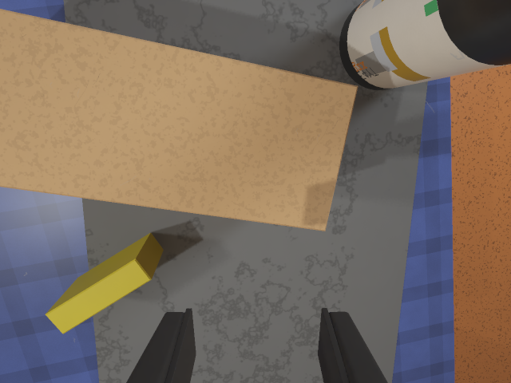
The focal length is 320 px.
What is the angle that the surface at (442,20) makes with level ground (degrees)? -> 89°
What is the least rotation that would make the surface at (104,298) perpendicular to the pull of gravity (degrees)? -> 0°
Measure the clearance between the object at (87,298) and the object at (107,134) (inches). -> 1.9 in
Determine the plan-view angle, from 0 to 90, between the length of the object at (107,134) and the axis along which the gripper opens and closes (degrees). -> 10°
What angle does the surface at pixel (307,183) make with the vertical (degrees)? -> 90°
